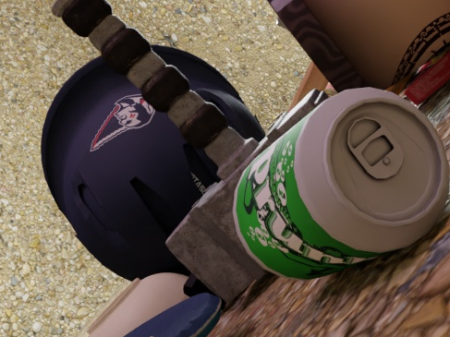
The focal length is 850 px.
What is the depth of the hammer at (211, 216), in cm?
83.3
